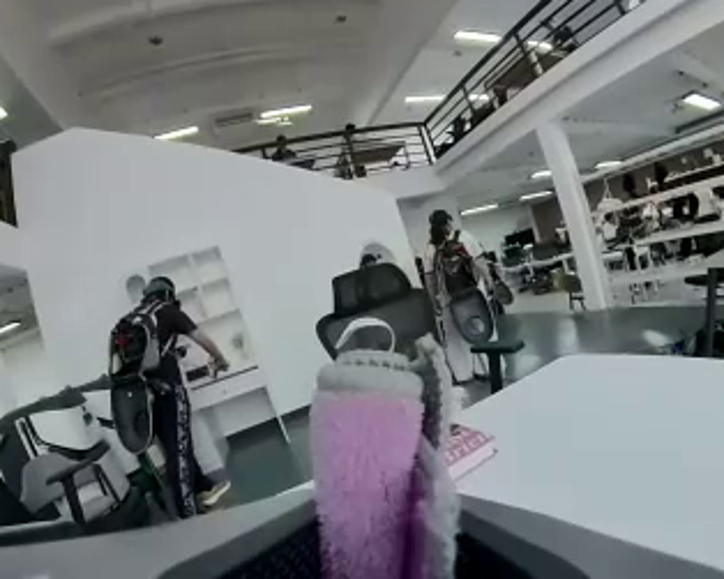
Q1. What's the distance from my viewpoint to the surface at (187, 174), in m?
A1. 3.297 m

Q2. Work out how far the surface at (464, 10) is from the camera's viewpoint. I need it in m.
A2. 5.325 m

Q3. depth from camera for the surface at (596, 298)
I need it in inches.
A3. 140.7 in

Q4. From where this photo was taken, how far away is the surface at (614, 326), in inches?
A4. 120.8 in

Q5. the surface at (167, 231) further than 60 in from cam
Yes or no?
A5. yes

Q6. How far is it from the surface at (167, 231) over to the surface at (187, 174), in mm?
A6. 625 mm

